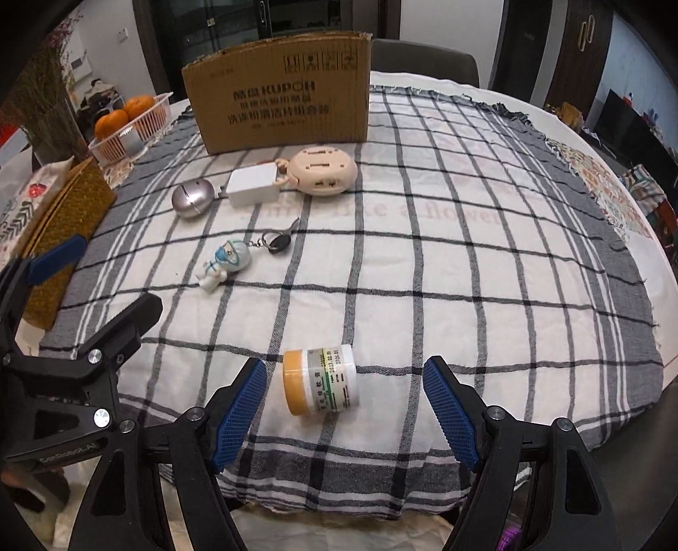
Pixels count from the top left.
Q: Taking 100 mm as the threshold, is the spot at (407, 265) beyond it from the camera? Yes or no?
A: Yes
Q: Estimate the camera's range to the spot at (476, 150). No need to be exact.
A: ~311 mm
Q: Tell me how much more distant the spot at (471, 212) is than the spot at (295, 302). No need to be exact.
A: ~47 mm
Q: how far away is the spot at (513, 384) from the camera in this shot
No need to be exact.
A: ~157 mm
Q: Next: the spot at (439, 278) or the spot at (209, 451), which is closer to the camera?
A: The spot at (209, 451)
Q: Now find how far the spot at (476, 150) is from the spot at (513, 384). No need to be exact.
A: ~327 mm
